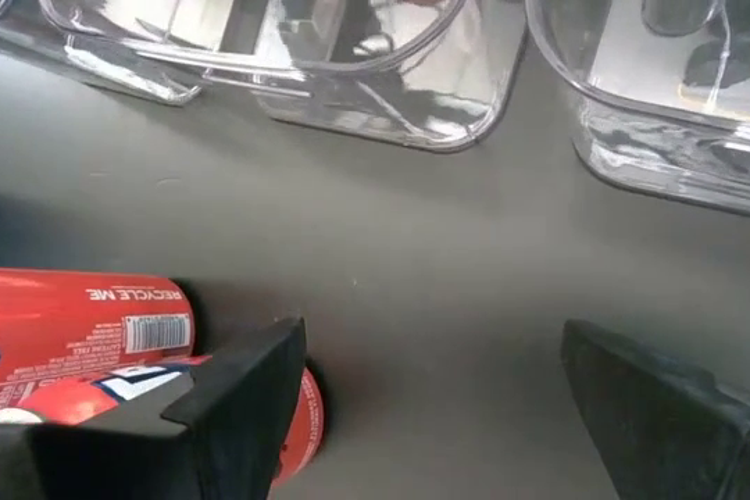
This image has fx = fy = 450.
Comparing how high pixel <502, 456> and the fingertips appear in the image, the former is lower.
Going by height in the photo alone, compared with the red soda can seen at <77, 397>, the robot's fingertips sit higher.
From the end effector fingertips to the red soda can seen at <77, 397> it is 11 centimeters.
